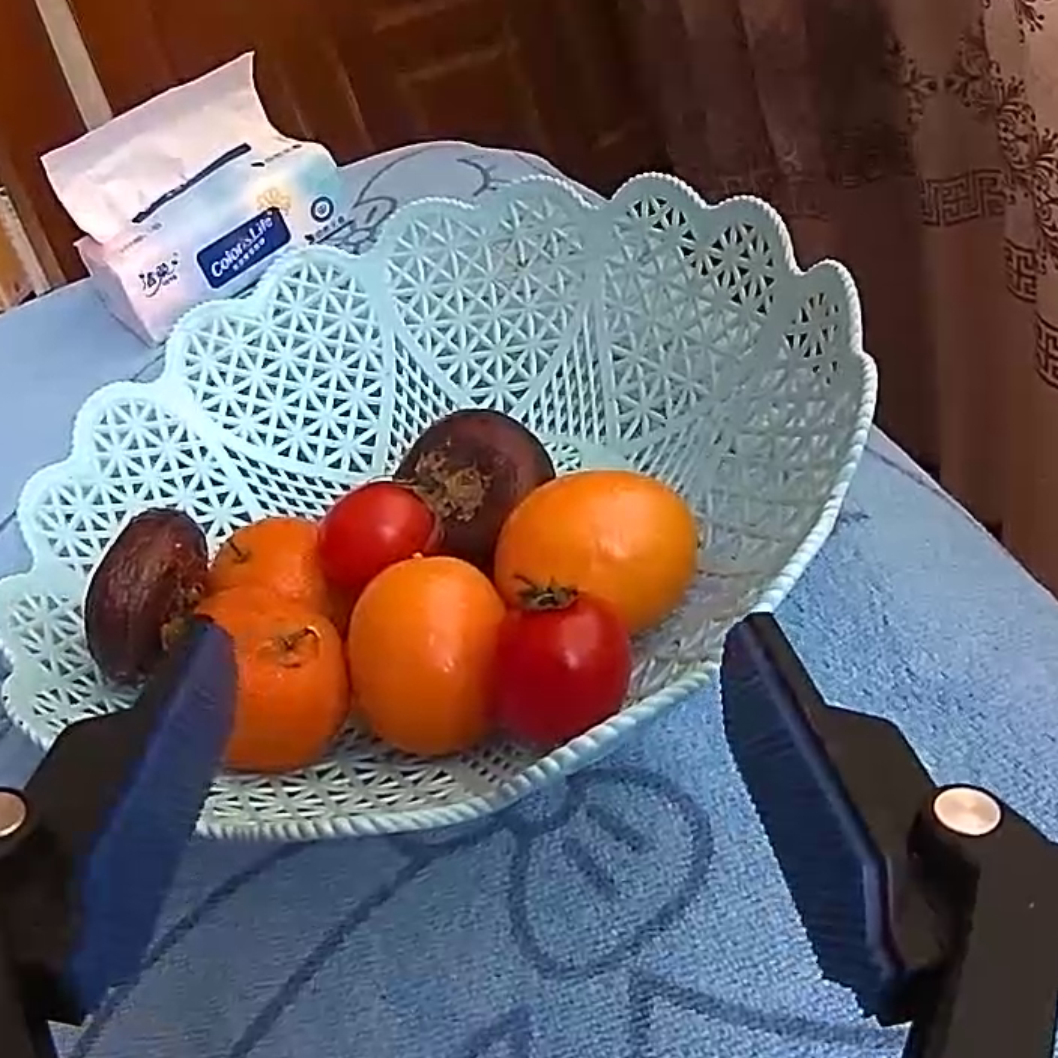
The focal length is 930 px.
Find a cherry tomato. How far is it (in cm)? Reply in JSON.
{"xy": [559, 649], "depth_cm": 16.0}
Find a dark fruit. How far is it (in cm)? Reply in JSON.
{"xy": [151, 576], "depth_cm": 18.8}
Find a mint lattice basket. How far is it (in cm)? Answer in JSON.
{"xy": [651, 325], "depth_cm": 25.9}
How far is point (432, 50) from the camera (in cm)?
122.6
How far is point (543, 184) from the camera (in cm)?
27.9
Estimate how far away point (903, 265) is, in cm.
88.9
